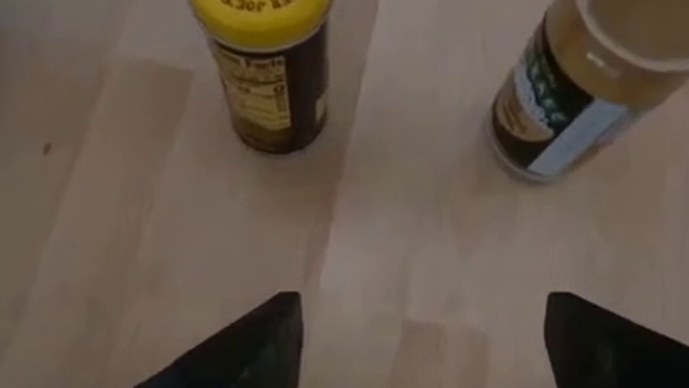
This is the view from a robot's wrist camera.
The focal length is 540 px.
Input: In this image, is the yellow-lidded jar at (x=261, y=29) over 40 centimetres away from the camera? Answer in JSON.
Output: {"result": false}
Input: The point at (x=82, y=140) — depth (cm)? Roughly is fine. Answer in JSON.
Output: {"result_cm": 28}
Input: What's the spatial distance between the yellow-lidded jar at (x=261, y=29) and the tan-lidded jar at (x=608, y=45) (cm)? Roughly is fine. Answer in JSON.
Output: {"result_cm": 12}
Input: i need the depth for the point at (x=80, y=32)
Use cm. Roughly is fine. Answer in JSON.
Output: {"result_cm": 30}
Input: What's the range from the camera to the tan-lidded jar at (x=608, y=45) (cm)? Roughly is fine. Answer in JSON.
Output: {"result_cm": 18}
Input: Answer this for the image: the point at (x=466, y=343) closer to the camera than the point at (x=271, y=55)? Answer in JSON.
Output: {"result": false}
